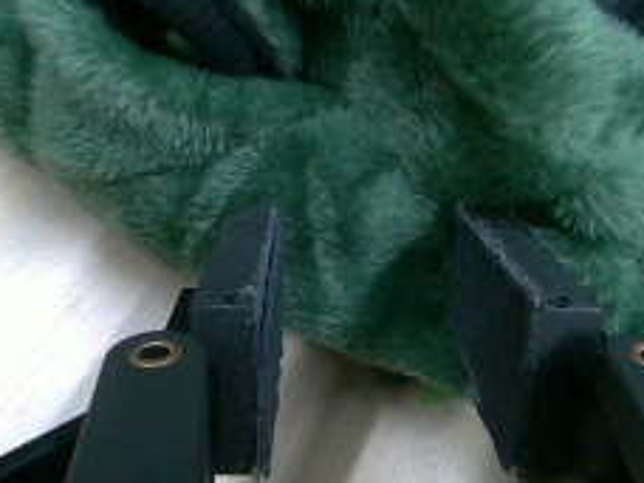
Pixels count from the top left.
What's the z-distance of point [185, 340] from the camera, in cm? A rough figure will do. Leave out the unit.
7
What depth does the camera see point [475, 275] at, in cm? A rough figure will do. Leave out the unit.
9
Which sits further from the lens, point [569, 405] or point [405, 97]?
point [405, 97]
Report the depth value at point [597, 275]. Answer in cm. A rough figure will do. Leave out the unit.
9
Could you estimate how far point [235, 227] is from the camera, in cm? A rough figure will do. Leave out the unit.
9
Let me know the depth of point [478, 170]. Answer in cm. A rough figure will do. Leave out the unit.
9
